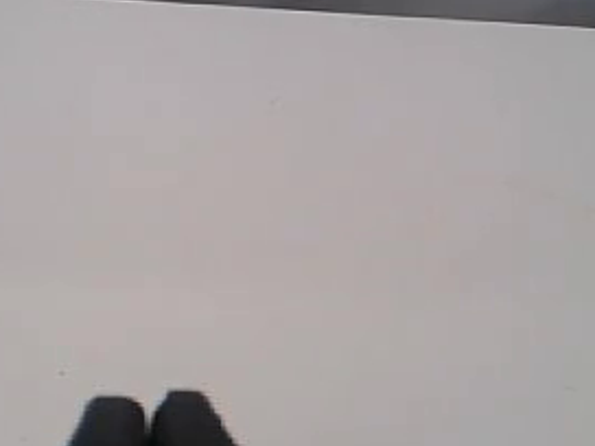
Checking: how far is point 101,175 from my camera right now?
about 49.6 centimeters
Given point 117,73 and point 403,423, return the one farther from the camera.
point 117,73
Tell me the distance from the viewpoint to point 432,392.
about 40.3 centimeters
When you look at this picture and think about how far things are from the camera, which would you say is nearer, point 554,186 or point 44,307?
point 44,307
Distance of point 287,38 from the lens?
about 65.3 centimeters
